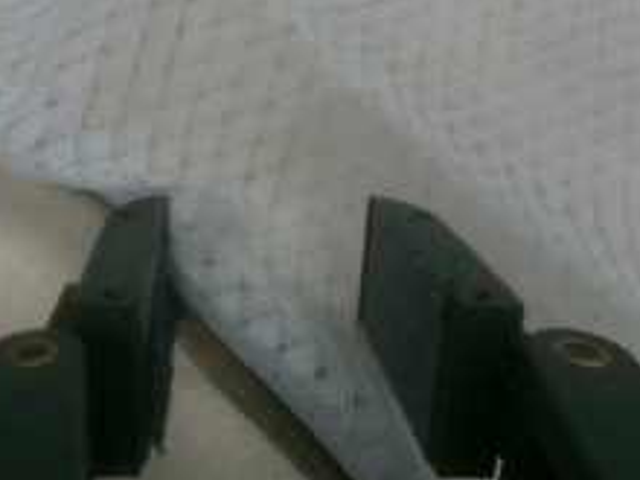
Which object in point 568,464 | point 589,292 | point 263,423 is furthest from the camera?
point 589,292

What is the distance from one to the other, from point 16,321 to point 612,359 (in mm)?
78

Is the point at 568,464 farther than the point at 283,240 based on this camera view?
No

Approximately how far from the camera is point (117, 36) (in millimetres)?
104

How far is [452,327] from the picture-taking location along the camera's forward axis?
0.238 ft

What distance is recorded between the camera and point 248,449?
94mm

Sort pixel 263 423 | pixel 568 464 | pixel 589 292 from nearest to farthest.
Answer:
pixel 568 464 < pixel 263 423 < pixel 589 292

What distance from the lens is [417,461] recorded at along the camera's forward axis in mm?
94

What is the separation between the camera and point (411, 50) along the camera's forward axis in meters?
0.130

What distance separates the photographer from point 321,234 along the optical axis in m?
0.104

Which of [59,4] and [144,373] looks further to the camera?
[59,4]

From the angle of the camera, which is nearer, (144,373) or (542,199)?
(144,373)

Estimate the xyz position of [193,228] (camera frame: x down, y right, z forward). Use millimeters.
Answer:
(-2, -19, 95)

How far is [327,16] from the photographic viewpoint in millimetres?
126

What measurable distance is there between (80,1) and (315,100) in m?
0.047

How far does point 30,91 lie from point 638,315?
11.2cm

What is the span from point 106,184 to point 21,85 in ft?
0.080

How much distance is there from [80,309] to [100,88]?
0.157 ft

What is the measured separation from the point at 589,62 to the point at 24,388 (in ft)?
0.465

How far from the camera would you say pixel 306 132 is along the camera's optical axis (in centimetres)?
10.9

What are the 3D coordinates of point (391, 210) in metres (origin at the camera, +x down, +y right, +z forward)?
(-0.004, 0.010, 0.092)

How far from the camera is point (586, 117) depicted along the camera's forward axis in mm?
144

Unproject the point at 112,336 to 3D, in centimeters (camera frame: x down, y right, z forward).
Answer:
(1.1, -2.3, 6.8)
